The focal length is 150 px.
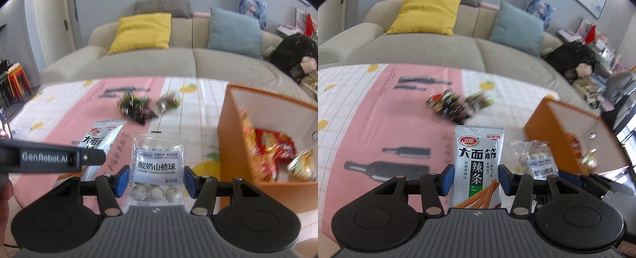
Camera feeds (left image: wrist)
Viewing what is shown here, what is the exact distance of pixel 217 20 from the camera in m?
0.805

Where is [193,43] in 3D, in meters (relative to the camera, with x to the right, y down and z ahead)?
(0.293, -0.724, 1.013)

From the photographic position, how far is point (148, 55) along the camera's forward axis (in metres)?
0.775

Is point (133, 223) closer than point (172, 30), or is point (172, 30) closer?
point (133, 223)

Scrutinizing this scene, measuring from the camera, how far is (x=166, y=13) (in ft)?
3.058

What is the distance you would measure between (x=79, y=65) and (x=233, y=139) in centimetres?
103.2

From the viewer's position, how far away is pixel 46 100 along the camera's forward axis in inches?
20.76

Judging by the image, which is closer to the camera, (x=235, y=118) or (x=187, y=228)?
(x=187, y=228)

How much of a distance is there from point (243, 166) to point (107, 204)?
0.139 metres

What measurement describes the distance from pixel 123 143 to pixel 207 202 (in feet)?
0.875

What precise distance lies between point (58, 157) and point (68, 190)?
0.025 m

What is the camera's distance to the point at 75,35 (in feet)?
6.961

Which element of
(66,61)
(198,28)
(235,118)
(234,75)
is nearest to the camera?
(235,118)

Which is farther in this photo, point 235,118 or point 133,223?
point 235,118

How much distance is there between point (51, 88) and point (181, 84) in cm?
68.8

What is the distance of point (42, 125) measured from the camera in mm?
392

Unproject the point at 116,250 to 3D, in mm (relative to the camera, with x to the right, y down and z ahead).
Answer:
(-13, 36, 35)

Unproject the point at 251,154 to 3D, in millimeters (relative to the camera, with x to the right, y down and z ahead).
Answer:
(98, 21, 131)

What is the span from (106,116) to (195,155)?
0.254 meters

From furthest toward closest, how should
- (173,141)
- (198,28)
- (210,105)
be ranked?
(198,28)
(210,105)
(173,141)

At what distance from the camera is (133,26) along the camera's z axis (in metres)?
0.902

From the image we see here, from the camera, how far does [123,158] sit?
0.283 meters

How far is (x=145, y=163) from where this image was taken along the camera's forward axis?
0.135 meters
